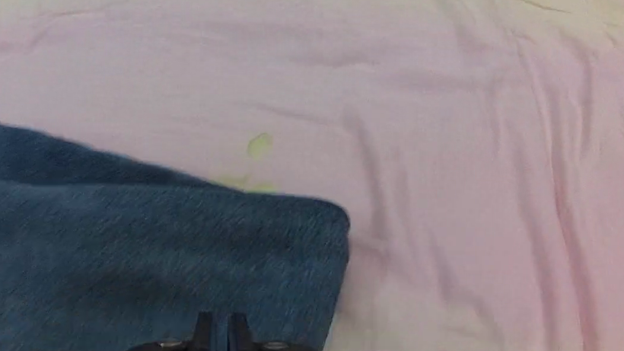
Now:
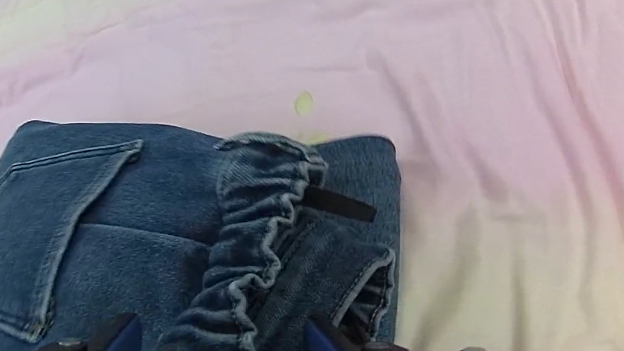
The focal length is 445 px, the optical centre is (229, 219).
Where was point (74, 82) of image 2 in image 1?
[25, 60]
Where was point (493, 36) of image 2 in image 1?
[488, 126]
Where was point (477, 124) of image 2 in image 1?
[450, 218]
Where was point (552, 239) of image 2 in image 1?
out of view
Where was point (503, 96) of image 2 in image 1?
[485, 194]
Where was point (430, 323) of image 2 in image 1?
out of view
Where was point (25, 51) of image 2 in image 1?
out of view
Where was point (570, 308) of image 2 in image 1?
out of view
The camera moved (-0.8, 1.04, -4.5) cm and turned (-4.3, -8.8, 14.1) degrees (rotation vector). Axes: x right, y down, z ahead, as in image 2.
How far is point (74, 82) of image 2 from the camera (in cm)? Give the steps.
Match in image 1: (25, 60)
Lens distortion: too large to triangulate
Depth by eye: about 45.3 cm
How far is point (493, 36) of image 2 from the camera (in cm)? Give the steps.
Match in image 1: (488, 126)
Lens distortion: too large to triangulate
Depth by eye: about 27.7 cm
